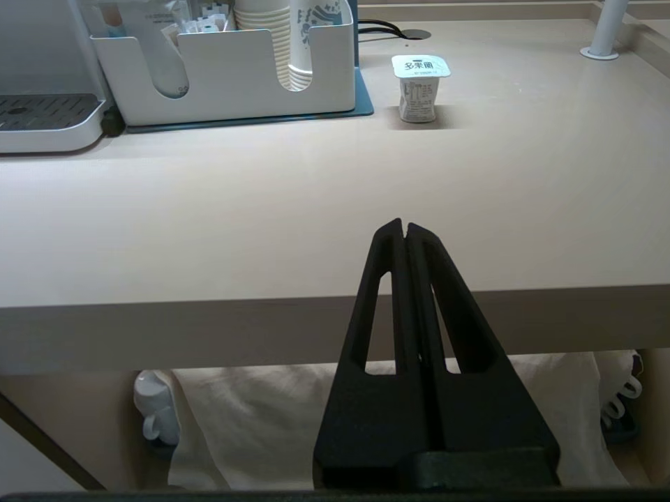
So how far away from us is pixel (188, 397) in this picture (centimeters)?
66.7
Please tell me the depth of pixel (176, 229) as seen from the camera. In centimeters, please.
41.2
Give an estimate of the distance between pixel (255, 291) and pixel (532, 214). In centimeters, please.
25.4
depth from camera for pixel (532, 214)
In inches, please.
15.8
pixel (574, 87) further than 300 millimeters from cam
yes
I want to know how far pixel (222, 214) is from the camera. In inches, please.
16.7
